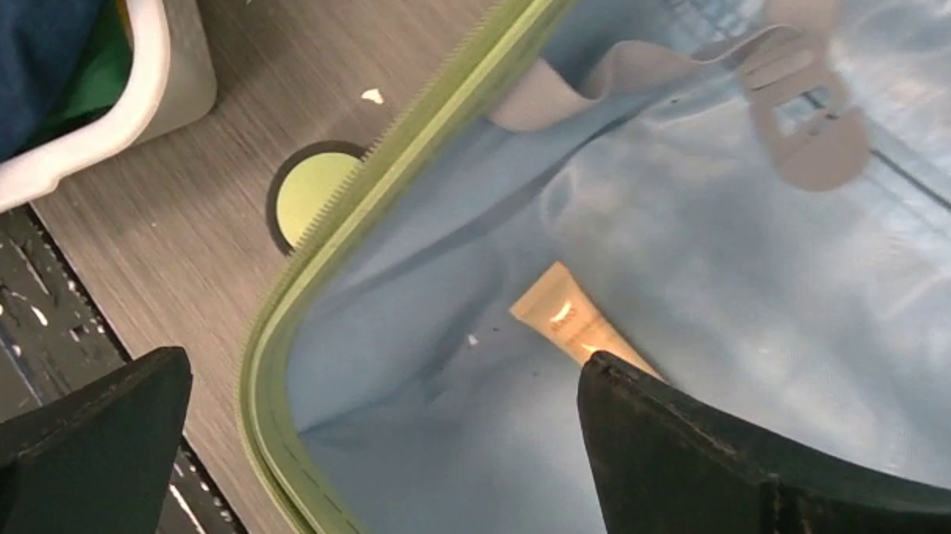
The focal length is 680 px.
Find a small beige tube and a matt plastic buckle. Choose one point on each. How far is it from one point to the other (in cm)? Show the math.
Small beige tube: pixel (553, 308), depth ≈ 28.3 cm
Matt plastic buckle: pixel (787, 78), depth ≈ 25.0 cm
Gap in the image plane ≈ 11.8 cm
Depth gap = 28.3 - 25.0 = 3.3 cm
Total distance = √(gap in the image plane² + depth gap²) = √(11.8² + 3.3²) = 12.3 cm
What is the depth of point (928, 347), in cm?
24.5
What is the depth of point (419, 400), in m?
0.29
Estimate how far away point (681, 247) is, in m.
0.26
